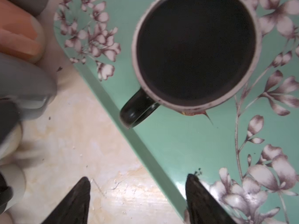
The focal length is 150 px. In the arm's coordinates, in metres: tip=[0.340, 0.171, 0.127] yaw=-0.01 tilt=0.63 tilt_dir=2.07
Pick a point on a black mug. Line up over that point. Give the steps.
Black mug: pixel (194, 49)
Going straight down, the gripper lands at: (162, 145)
Offset right in the picture ≈ 0.039 m
Offset up in the picture ≈ 0.082 m
Picture right, in the arm's axes = (cos(yaw), sin(yaw)) = (cos(-0.01), sin(-0.01)) = (1.000, -0.010)
Picture up, in the arm's axes = (-sin(yaw), cos(yaw)) = (0.010, 1.000)
Move = offset right × picture right + offset up × picture up = 0.039 × (1.000, -0.010) + 0.082 × (0.010, 1.000) = (0.040, 0.082) m
Goal = tip + move = (0.340, 0.171) + (0.040, 0.082) = (0.380, 0.253) m
Length of the move = √(0.040² + 0.082²) = 0.091 m
Lined up before moving (within 0.02 m)? 0.091 ≥ 0.02, so no
